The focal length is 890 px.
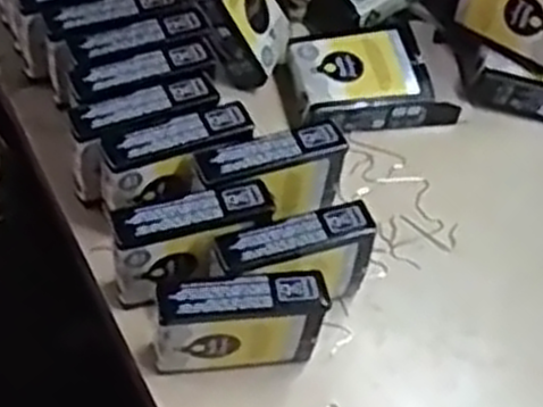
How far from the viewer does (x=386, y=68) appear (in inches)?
19.71

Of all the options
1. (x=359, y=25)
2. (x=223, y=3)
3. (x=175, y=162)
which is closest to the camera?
(x=175, y=162)

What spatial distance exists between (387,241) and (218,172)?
0.341ft

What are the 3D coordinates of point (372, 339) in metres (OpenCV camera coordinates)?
(0.048, 0.065, 0.429)

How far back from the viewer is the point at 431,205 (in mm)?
481

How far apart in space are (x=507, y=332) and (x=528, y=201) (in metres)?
0.08

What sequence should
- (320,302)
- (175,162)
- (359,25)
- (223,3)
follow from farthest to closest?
1. (359,25)
2. (223,3)
3. (175,162)
4. (320,302)

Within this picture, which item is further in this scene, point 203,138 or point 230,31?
point 230,31

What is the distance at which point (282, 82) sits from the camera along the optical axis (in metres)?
0.52

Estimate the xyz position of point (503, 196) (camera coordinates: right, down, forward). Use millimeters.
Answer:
(124, -4, 489)

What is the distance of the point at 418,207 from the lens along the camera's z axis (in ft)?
1.57

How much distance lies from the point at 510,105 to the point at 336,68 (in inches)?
3.99

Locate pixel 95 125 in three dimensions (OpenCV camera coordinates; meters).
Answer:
(-0.082, -0.037, 0.417)

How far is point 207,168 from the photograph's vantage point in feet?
1.35

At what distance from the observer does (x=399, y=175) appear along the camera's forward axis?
489mm

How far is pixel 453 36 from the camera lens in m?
0.54

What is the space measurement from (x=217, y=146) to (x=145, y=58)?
0.06 meters

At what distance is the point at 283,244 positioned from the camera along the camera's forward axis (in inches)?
15.40

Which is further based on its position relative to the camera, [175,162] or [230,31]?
[230,31]

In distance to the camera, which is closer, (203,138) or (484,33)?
(203,138)

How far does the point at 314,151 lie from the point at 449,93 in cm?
12.9

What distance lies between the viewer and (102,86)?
429 mm

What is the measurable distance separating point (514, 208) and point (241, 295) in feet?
0.61
